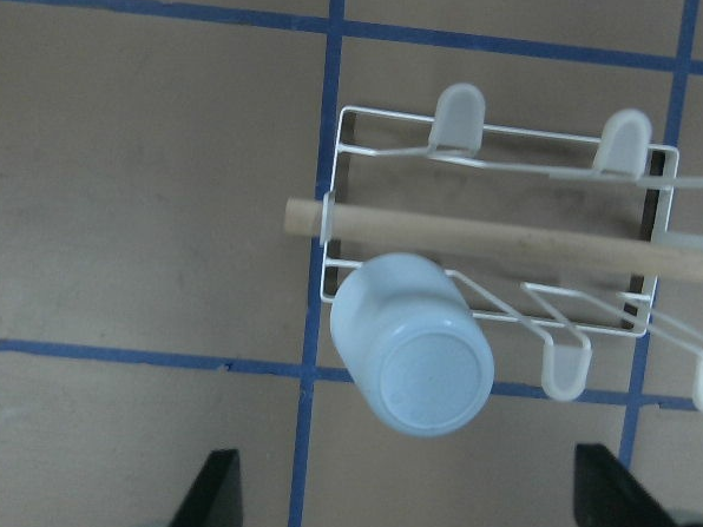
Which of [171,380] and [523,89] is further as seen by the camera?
[171,380]

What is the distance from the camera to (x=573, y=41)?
14.28 inches

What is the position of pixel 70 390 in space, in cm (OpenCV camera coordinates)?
(-20.0, 9.1, 39.5)

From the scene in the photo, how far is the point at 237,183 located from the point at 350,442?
0.665 feet

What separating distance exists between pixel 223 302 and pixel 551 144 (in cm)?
25.1

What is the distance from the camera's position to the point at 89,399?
15.58 inches

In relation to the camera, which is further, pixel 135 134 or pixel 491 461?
pixel 491 461

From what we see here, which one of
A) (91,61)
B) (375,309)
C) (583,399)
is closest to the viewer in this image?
(375,309)

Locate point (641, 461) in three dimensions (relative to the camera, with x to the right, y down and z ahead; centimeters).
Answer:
(21.6, 14.8, 40.4)

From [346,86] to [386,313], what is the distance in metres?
0.188

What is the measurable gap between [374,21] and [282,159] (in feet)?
0.358

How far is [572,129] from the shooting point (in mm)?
370

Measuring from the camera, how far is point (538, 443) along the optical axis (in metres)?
0.402

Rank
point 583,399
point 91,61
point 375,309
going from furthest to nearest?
1. point 583,399
2. point 91,61
3. point 375,309

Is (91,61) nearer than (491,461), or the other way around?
(91,61)

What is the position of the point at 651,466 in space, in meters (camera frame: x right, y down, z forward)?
(0.224, 0.152, 0.404)

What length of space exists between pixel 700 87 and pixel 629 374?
8.10 inches

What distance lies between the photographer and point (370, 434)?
0.400 metres

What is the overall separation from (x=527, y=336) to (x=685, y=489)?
0.174 metres

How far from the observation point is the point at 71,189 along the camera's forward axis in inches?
14.78

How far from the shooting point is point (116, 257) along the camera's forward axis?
382 mm

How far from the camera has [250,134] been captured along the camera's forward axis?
0.371 m

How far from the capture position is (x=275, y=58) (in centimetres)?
36.4
